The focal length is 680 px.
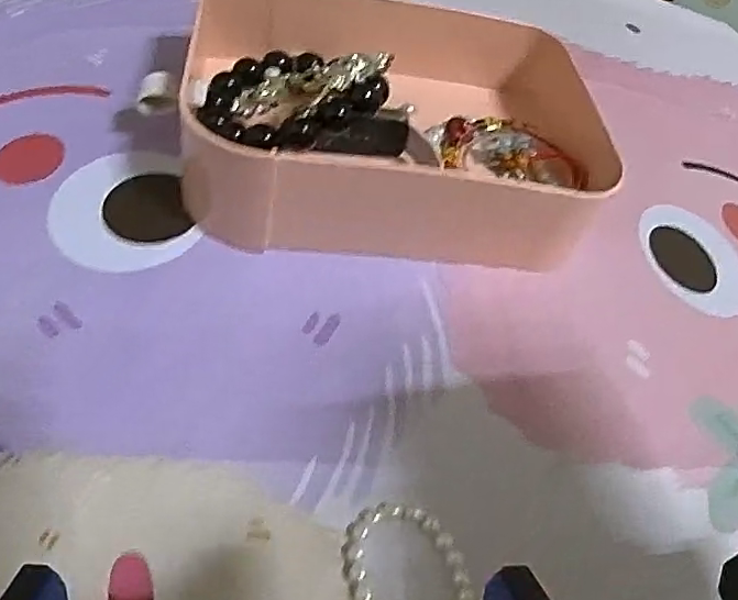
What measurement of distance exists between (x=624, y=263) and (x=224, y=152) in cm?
18.3

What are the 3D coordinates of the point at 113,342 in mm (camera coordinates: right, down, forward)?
(-87, 13, 221)

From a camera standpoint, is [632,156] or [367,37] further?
[632,156]

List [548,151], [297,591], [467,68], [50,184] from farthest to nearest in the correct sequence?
[467,68] > [548,151] > [50,184] > [297,591]

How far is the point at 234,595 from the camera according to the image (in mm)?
180

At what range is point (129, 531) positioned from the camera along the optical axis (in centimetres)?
18.4

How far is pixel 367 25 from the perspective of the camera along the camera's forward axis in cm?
31.7

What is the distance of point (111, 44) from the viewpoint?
327 mm

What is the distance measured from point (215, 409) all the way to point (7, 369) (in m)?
0.075

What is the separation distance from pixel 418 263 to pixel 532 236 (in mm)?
47

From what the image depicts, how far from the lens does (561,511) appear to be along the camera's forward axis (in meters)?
0.217

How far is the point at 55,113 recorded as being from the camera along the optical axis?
0.287 meters

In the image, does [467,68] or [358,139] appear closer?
[358,139]

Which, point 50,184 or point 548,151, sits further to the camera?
point 548,151

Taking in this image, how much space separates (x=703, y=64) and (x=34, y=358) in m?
0.495

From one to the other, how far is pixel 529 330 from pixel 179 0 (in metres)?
0.272

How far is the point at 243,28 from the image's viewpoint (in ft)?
1.021

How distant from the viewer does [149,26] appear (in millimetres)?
341

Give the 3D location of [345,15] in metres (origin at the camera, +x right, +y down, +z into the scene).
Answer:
(-0.007, -0.140, 0.312)

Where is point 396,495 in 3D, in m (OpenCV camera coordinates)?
(0.010, 0.061, 0.209)

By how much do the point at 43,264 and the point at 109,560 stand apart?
0.118 m

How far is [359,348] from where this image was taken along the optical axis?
0.786 ft

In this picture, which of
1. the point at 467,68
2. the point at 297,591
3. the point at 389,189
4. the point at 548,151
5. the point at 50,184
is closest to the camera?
the point at 297,591
